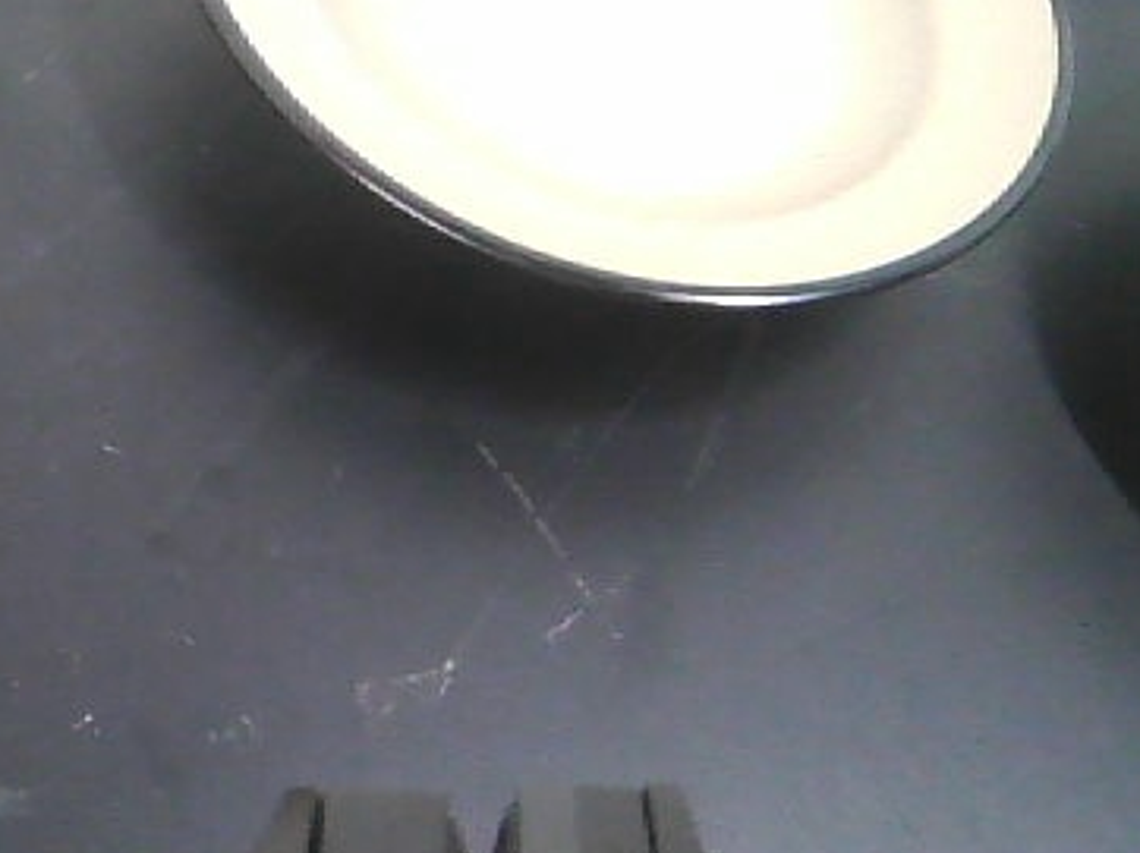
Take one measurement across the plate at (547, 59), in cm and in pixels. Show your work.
True size ≈ 20.3 cm
Endpoints: (240, 59), (1062, 59)
Size in the image = 1062 − 240 = 822 px
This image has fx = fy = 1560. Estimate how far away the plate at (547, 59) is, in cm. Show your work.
Distance from the camera = focal length × true size ÷ size in the image = 1560 × 20.3 ÷ 822 = 38.5 cm
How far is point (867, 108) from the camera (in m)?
0.392
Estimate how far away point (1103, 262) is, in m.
0.433
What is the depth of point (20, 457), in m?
0.336
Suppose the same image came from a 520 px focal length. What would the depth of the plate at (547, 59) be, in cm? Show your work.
Distance from the camera = focal length × true size ÷ size in the image = 520 × 20.3 ÷ 822 = 12.8 cm
